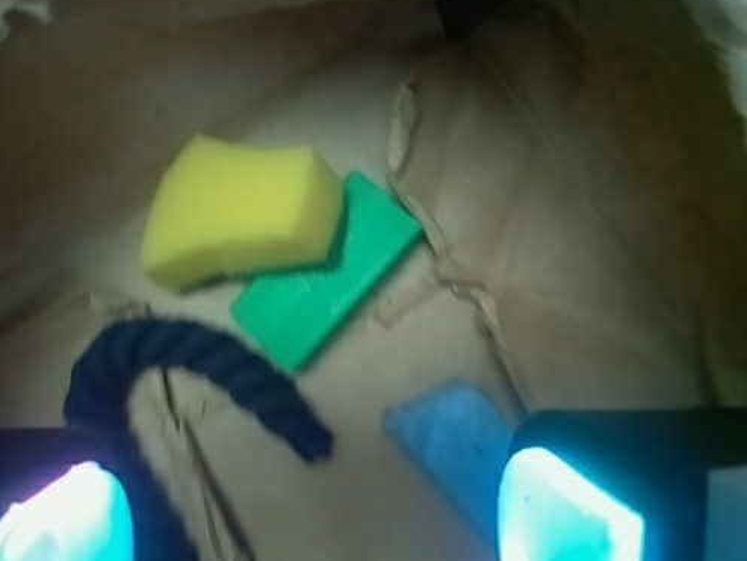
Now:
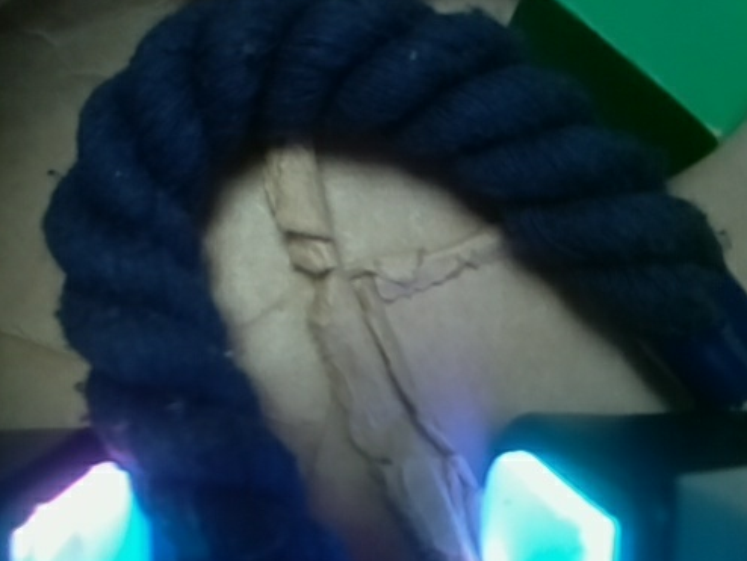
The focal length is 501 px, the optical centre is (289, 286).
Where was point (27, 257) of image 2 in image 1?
[59, 413]
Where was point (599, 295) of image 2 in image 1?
[264, 419]
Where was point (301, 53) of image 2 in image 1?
[144, 349]
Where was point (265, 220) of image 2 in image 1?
[146, 393]
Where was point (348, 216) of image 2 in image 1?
[177, 390]
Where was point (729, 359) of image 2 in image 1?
[305, 444]
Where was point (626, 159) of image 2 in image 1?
[260, 377]
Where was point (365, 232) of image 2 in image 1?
[184, 395]
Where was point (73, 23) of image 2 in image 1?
[63, 313]
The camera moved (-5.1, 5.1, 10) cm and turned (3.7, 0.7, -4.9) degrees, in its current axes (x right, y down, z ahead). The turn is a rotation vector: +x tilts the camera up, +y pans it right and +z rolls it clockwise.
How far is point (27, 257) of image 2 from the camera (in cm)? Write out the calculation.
Match in image 1: (59, 413)
Lens distortion: small
With the camera's turn undone = (59, 413) rotated by (-3.7, -0.7, 4.9) degrees = (36, 428)
Parallax in y = 428 - 257 = 171 px
Pixels from centre = 428 - 286 = 142 px
Depth = (focal length · move down - pixels from centre · move ahead) / parallax = (501 · 5.1 - 142 · 10) / 171 = (2555.1 - 1420) / 171 = 1135.1 / 171 = 6.6 cm
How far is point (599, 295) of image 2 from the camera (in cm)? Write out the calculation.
Match in image 1: (264, 419)
Lens distortion: too large to triangulate
Depth by eye ≈ 5.7 cm
